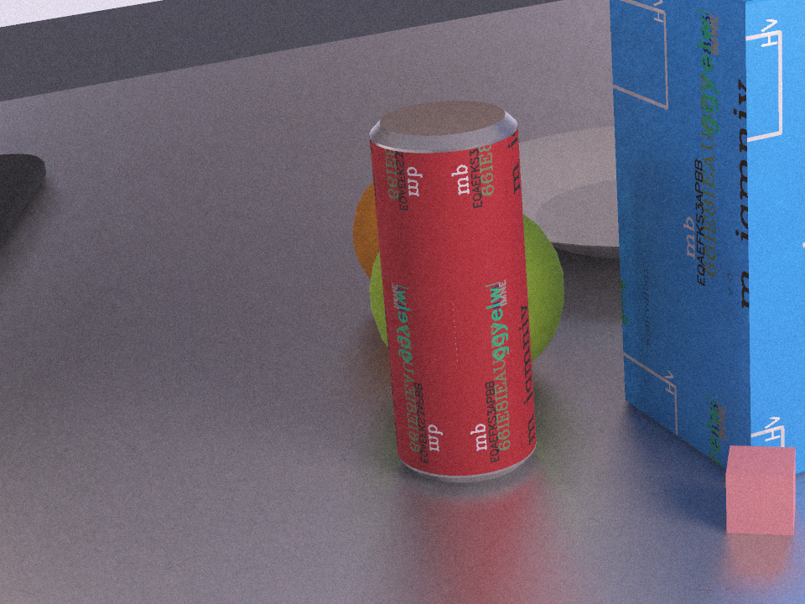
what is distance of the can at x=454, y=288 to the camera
66.4 centimetres
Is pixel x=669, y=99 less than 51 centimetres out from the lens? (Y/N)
N
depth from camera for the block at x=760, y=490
63.6 centimetres
